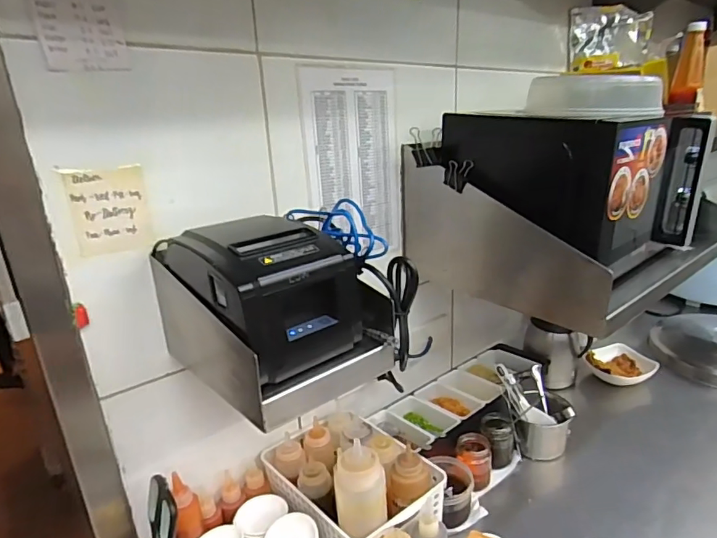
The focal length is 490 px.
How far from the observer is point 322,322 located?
0.540 meters

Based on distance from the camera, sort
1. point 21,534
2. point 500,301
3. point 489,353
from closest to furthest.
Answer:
point 500,301
point 489,353
point 21,534

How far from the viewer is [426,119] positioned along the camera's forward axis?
85.9 centimetres

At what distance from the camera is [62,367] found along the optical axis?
0.595 metres

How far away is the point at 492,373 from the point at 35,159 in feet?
2.748

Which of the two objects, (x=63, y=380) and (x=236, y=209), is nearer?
(x=63, y=380)

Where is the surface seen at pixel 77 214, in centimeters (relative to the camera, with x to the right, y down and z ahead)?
(-30.7, -5.9, 58.3)

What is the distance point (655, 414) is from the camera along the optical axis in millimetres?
1048

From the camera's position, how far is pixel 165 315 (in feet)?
2.142

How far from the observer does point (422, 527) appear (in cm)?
63.3

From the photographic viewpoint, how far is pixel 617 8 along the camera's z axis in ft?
3.509

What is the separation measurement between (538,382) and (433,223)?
0.408 m

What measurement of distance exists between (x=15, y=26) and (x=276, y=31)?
0.289 m

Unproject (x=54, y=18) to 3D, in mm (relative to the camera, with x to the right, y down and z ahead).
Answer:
(-298, -248, 536)

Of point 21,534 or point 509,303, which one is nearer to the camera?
point 509,303

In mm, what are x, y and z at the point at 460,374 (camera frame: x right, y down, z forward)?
(230, 236, 1074)

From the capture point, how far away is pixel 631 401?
3.557 ft

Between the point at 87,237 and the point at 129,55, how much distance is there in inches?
8.09

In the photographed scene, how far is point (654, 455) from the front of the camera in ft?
3.245

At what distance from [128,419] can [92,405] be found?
0.052 metres

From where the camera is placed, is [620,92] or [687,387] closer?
[620,92]

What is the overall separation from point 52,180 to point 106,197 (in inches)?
2.06

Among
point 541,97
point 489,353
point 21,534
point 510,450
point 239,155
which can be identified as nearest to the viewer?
point 239,155
